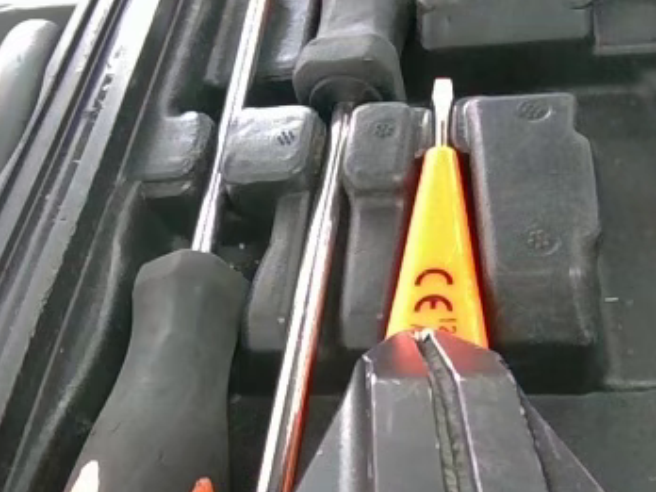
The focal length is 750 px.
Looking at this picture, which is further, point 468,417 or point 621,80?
point 621,80

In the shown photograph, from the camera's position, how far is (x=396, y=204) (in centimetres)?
12.5

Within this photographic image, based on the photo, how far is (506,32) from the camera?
154 mm

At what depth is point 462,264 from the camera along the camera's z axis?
11.1 centimetres

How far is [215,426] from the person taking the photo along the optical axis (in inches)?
4.14

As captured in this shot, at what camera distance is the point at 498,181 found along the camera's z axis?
12.1 centimetres

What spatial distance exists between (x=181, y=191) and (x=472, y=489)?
8.1 cm

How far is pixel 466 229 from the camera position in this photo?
11.8 centimetres

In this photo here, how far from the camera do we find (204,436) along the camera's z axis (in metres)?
0.103

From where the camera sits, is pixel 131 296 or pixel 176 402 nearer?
pixel 176 402

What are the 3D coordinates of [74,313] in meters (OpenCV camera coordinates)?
(-0.041, 0.011, 0.121)

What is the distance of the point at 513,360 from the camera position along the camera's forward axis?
0.355 feet

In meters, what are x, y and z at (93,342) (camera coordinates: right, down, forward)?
(-0.037, 0.015, 0.118)

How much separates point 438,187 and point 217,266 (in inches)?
1.50

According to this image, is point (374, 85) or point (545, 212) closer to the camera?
point (545, 212)

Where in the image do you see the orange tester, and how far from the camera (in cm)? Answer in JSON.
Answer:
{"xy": [436, 251], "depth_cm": 11.3}

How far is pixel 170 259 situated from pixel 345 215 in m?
0.030

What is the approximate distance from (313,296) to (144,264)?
3.0cm
